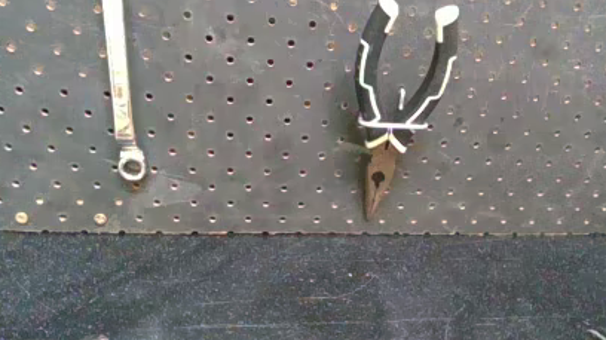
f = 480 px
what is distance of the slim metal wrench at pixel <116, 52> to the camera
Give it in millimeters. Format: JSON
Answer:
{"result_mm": 307}
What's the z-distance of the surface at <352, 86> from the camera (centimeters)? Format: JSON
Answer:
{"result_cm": 33.1}
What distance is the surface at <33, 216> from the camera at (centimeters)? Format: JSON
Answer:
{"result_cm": 35.2}
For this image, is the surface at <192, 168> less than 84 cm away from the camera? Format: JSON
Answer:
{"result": true}
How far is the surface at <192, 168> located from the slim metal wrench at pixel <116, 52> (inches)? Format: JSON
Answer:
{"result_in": 3.5}
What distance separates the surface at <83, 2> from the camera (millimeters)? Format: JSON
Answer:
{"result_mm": 298}
